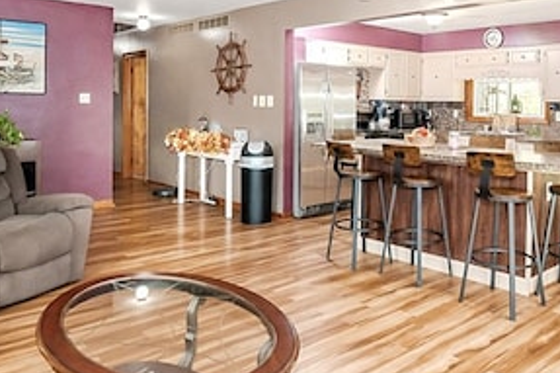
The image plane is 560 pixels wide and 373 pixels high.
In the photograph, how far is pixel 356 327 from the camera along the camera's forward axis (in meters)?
3.35

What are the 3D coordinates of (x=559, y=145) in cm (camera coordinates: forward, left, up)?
(465, -250, 37)

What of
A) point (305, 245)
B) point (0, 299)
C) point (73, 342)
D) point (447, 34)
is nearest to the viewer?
point (73, 342)

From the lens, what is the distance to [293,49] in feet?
20.0

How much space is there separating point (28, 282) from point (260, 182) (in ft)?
8.95

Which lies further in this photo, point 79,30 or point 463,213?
point 79,30

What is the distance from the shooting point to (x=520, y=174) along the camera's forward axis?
3.72 metres

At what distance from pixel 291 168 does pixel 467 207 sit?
8.46ft

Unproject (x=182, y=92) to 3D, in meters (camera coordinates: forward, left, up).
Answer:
(7.82, 1.36, 1.36)

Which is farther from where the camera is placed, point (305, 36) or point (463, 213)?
point (305, 36)

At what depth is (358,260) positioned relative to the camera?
4659mm

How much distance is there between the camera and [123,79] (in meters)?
9.36

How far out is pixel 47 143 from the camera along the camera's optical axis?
6.55 metres

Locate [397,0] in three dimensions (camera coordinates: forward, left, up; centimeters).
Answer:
(457, -104, 164)

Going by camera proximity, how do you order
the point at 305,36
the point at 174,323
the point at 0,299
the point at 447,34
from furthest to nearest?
the point at 447,34, the point at 305,36, the point at 0,299, the point at 174,323

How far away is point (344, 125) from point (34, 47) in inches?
144

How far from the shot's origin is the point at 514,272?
357 cm

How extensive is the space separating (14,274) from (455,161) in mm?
3063

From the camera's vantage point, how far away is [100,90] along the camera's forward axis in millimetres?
6800

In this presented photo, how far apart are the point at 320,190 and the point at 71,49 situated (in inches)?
132

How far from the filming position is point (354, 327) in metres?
3.36

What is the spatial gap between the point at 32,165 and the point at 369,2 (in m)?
3.74

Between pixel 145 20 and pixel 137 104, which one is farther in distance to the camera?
pixel 137 104
